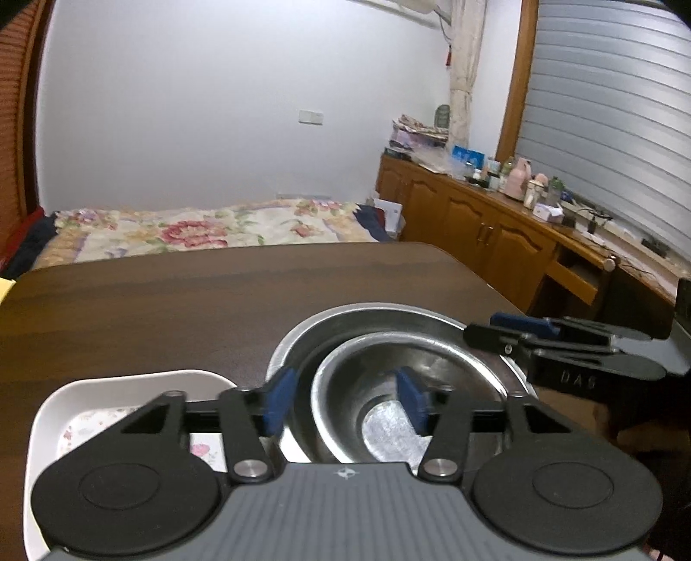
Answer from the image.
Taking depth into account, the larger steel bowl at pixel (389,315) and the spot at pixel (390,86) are 2307 millimetres apart.
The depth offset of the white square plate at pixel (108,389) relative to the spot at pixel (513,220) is -1121 millimetres.
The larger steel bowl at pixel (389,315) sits 210 millimetres from the camera.
